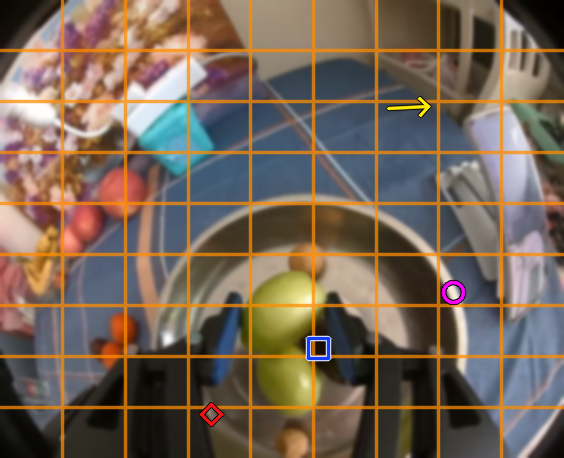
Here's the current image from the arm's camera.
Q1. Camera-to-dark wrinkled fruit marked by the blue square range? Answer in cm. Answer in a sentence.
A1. The depth is 11.7 centimetres.

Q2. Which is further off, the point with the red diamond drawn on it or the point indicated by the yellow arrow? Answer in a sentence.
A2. The farther one is the point indicated by the yellow arrow.

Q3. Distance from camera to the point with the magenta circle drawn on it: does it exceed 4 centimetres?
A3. yep

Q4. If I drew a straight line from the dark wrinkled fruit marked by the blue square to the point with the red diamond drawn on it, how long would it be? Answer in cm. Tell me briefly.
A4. 11.4 centimetres

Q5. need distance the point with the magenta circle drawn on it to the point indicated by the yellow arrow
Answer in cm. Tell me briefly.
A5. Somewhere around 24.7 centimetres.

